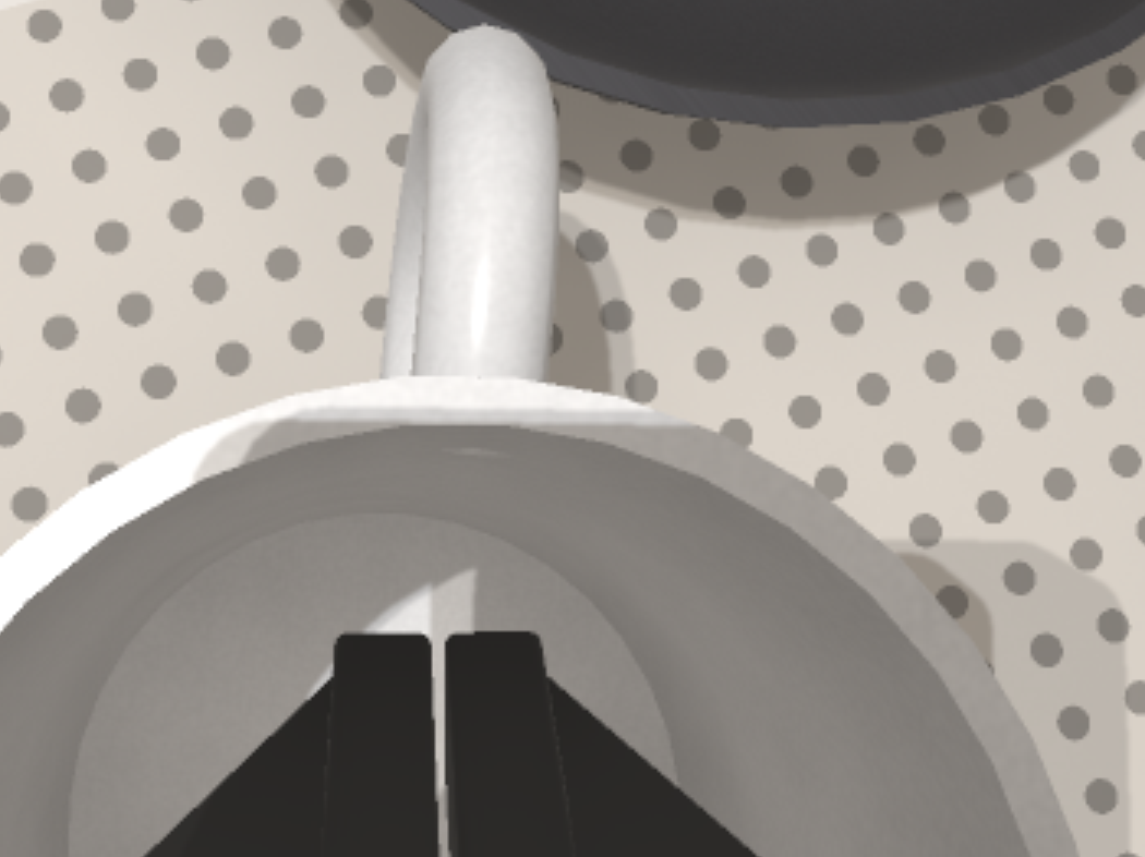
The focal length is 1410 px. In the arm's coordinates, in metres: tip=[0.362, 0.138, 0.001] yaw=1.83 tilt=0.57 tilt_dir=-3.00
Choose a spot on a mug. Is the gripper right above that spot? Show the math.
Mug: at (642, 626)
Going straight down, the gripper lands at: (378, 656)
Offset right in the image ≈ 0.029 m
Offset up in the image ≈ 0.004 m
Image right, in the arm's axes = (cos(yaw), sin(yaw)) = (cos(1.83), sin(1.83)) = (-0.256, 0.967)
Image up, in the arm's axes = (-sin(yaw), cos(yaw)) = (-0.967, -0.256)
Move = offset right × image right + offset up × image up = 0.029 × (-0.256, 0.967) + 0.004 × (-0.967, -0.256) = (-0.011, 0.027) m
Goal = tip + move = (0.362, 0.138) + (-0.011, 0.027) = (0.351, 0.165) m
Length of the move = √((-0.011)² + 0.027²) = 0.029 m
Lined up (within 0.02 m)? 0.029 ≥ 0.02, so no
